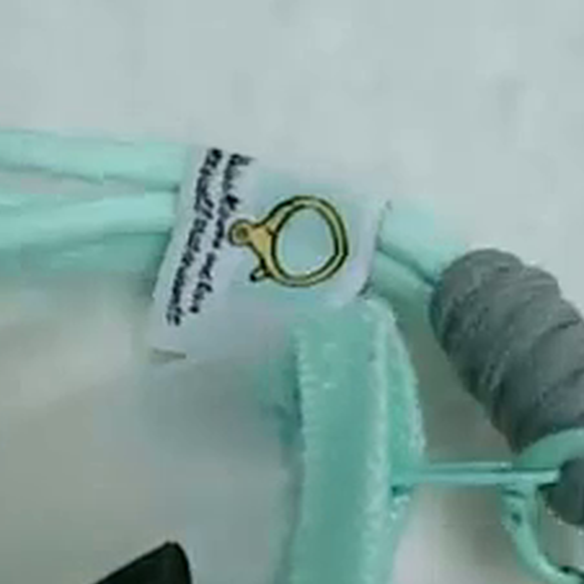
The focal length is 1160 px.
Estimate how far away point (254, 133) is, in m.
0.178
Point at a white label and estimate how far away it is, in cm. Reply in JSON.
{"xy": [272, 246], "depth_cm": 16.8}
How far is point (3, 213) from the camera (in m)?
0.174
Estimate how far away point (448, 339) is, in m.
0.160
